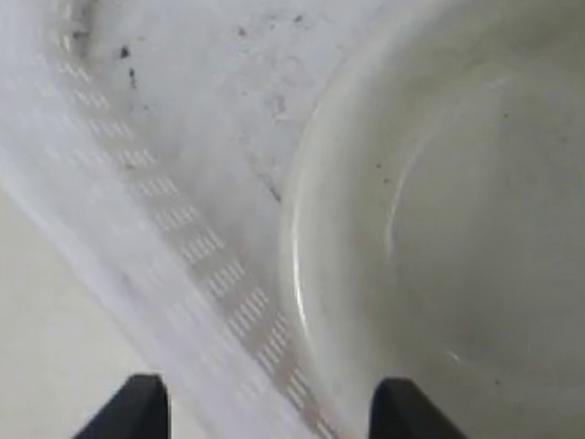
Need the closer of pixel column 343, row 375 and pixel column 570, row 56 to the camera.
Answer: pixel column 343, row 375
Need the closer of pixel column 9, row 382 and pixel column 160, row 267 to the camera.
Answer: pixel column 160, row 267
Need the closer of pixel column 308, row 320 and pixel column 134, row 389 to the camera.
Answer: pixel column 134, row 389
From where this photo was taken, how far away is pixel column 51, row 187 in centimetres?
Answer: 15.6 cm
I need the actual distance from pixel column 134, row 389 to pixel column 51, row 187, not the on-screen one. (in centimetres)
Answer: 5.7 cm
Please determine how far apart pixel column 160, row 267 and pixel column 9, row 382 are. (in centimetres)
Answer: 9.4 cm
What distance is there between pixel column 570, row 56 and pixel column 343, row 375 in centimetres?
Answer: 10.3 cm
